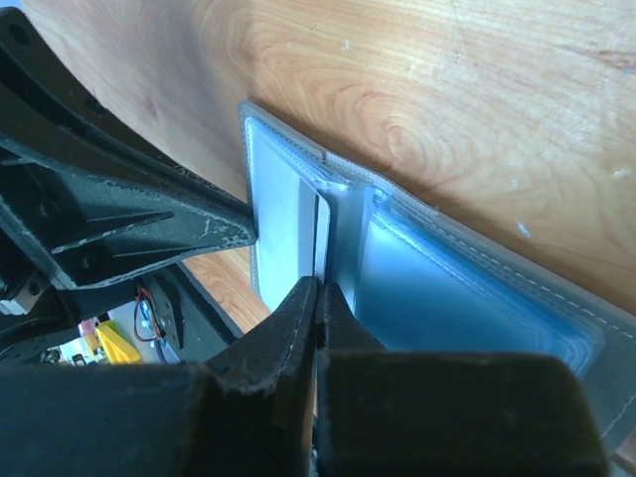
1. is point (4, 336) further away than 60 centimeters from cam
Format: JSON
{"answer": false}
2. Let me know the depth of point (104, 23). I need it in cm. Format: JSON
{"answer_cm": 27.9}
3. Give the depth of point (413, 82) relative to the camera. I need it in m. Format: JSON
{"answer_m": 0.108}
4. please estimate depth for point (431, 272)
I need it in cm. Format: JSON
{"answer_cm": 11.1}
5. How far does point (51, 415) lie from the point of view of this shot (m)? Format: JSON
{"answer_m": 0.032}
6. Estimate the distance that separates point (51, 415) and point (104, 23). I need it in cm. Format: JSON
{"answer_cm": 31.4}
